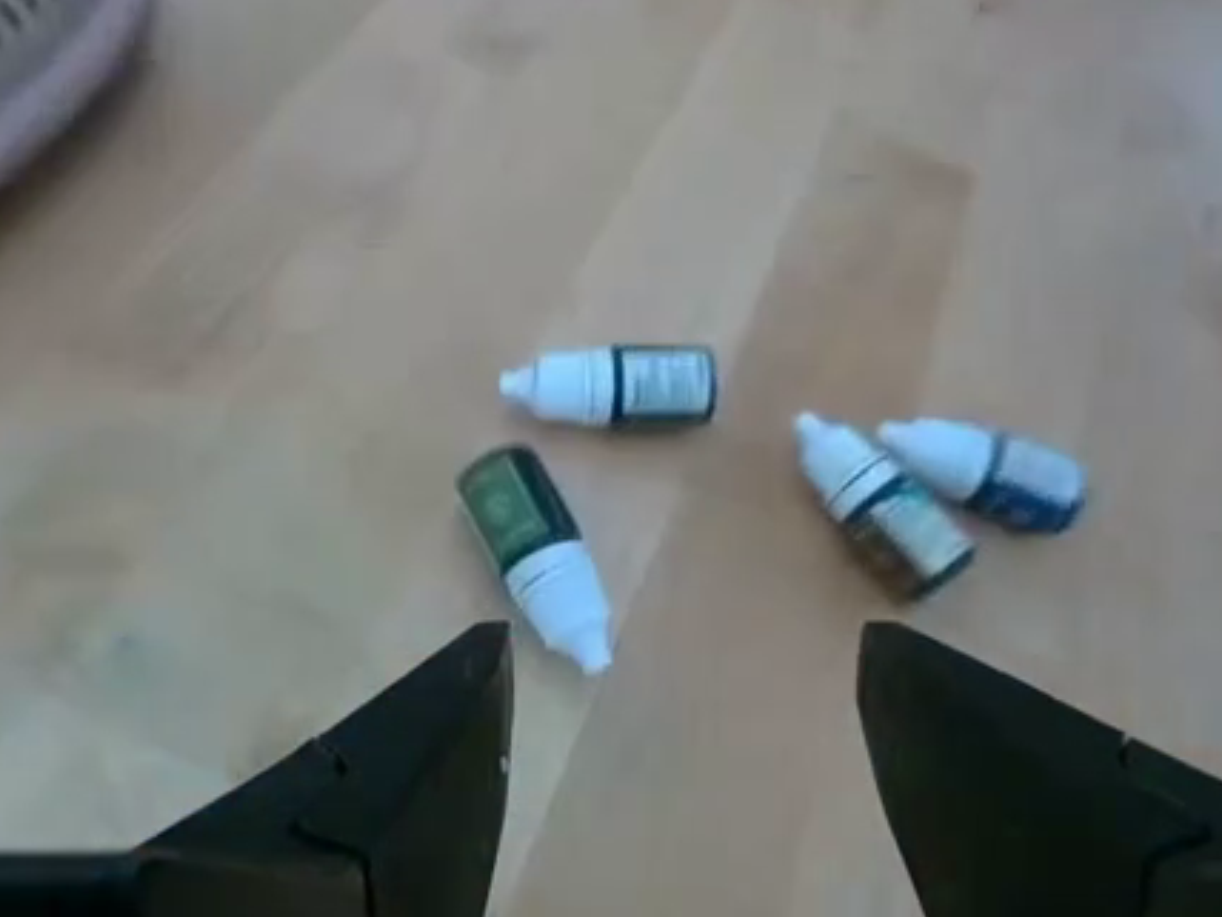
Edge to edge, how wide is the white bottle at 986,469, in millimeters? 19 millimeters
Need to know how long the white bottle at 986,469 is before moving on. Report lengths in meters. 0.048 meters
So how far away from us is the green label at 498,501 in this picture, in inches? 7.4 inches
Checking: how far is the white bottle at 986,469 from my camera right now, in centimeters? 21.3 centimeters
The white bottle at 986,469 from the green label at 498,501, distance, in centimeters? 11.3 centimeters
